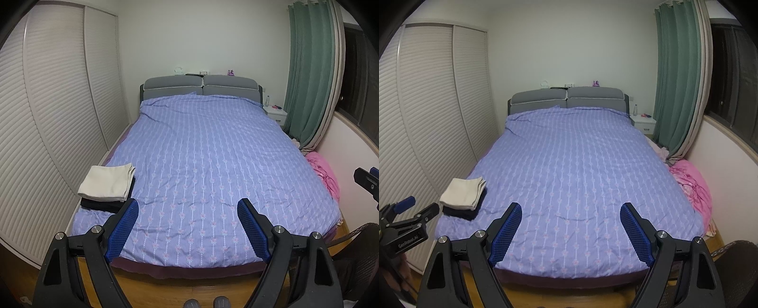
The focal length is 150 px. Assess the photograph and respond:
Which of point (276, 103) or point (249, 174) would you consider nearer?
point (249, 174)

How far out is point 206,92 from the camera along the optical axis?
1.864m

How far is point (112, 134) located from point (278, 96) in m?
2.841

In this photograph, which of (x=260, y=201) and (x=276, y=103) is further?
(x=276, y=103)

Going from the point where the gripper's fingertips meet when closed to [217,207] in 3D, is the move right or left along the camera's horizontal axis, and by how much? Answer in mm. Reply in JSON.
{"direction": "right", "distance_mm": 149}

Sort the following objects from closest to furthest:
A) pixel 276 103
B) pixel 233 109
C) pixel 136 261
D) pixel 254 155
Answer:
1. pixel 136 261
2. pixel 254 155
3. pixel 233 109
4. pixel 276 103

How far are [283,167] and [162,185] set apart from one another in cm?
84.6

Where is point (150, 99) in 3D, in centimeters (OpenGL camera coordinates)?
(-48.0, 79.9, -171.8)

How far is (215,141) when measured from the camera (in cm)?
113.6

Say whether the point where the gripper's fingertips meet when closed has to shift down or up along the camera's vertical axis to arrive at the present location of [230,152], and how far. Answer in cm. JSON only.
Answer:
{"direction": "up", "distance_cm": 9.5}

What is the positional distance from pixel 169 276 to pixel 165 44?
265.7 cm

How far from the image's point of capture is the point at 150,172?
0.887 m

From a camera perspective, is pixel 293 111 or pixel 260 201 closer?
pixel 260 201

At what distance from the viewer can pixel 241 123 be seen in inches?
54.59

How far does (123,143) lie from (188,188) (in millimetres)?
752

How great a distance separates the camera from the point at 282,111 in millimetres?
2055

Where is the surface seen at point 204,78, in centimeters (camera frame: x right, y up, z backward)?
(24.5, 122.1, -188.2)

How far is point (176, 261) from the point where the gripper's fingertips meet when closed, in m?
0.550

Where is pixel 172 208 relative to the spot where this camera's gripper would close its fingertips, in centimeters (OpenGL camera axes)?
(-8.1, -20.2, -56.0)

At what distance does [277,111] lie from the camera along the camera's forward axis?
6.659ft

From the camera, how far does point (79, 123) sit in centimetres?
120.8

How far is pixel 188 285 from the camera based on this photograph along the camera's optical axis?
70.5cm

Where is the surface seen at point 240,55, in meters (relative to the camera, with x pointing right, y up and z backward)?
(0.810, 1.639, -1.704)

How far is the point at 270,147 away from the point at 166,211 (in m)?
0.953

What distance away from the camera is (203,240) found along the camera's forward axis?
569mm

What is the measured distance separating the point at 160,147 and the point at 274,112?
1992mm

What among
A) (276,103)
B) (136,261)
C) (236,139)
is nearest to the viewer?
(136,261)
